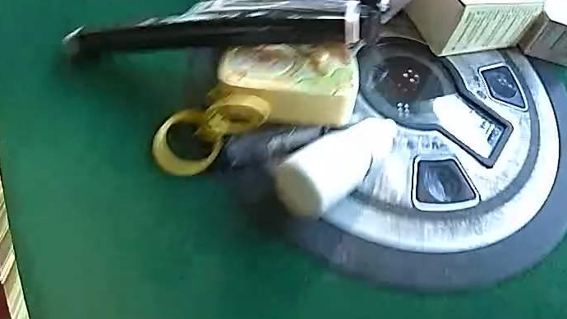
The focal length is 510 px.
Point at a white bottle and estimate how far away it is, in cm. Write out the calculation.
Position in the image: (326, 171)
Endpoints: (320, 138), (356, 186)
Size in the image = sqrt((356 - 320)^2 + (186 - 138)^2) = 60 px
True size: about 2.5 cm
Depth = focal length * true size / size in the image = 510 * 2.5 / 60 = 21.2 cm
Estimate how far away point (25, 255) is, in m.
0.186
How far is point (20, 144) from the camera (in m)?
0.207
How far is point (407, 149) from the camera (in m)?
0.243
